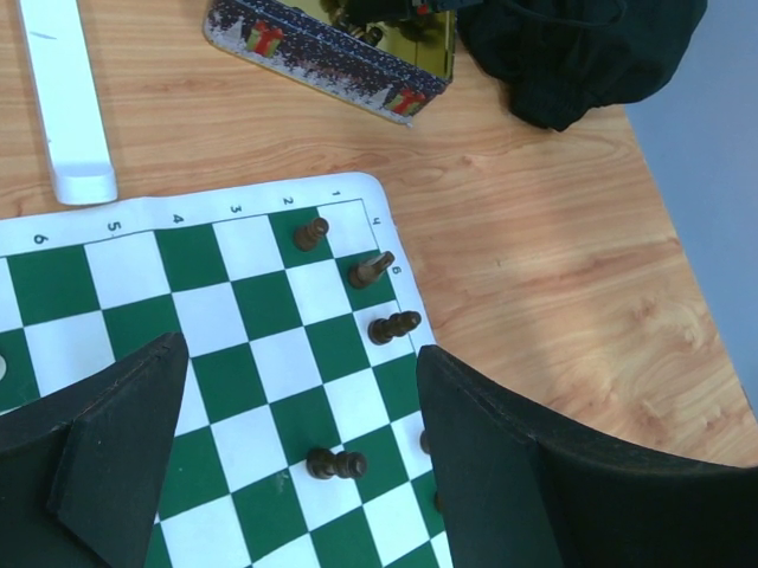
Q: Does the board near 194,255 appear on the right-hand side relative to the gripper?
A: No.
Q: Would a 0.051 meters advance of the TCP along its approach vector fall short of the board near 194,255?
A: Yes.
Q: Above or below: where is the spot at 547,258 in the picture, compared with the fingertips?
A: Above.
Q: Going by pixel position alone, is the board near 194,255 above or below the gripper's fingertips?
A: Above.
